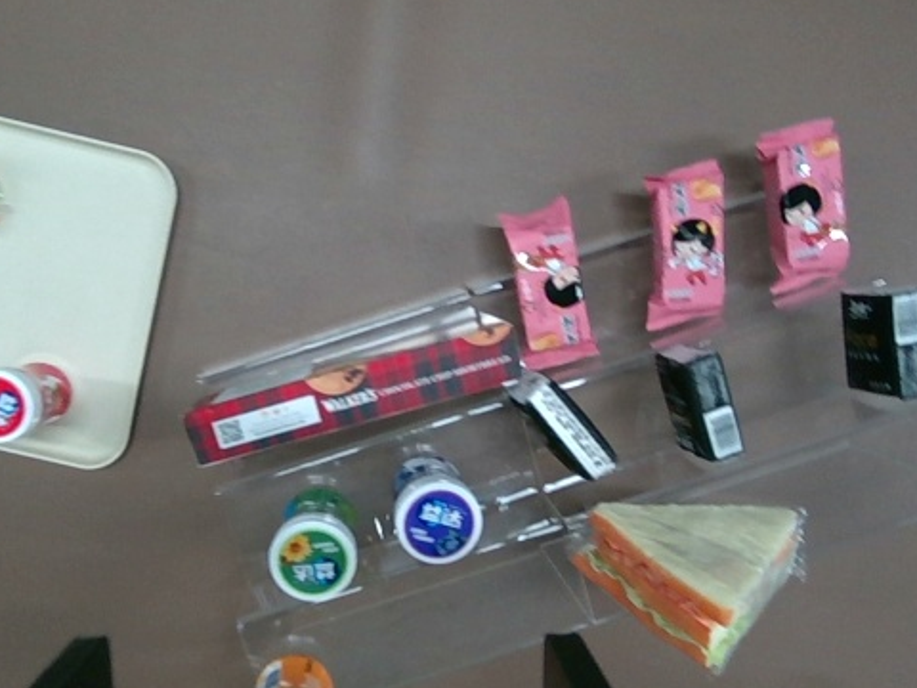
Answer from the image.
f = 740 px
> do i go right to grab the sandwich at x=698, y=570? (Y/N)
Y
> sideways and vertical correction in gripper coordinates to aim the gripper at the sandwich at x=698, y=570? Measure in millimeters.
187 mm to the right / 81 mm down
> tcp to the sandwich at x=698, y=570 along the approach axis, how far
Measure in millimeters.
around 249 mm
